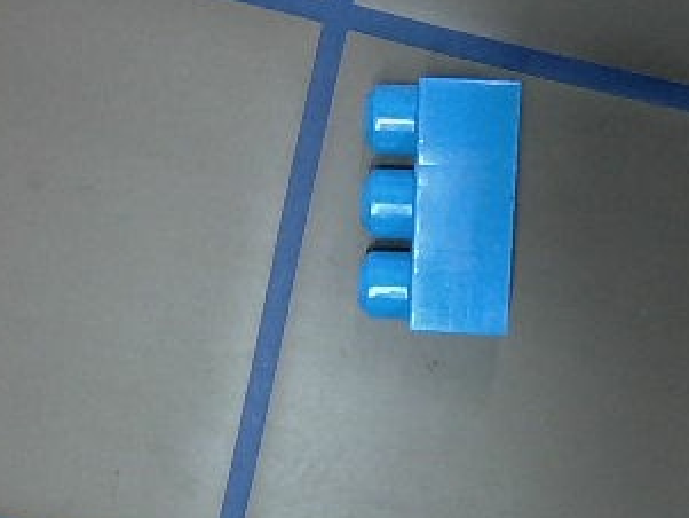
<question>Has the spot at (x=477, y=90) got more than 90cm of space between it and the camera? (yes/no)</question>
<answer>no</answer>
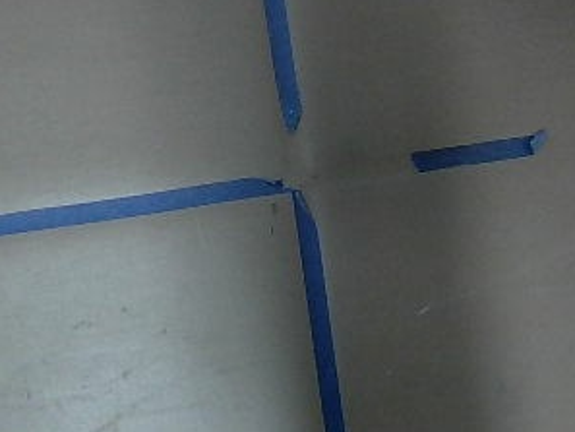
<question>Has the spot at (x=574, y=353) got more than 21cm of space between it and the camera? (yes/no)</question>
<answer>yes</answer>
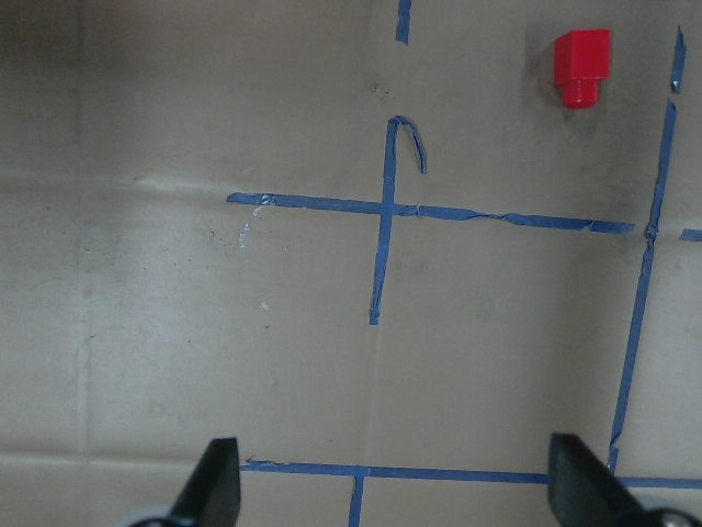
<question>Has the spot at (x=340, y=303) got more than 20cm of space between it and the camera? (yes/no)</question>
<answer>yes</answer>
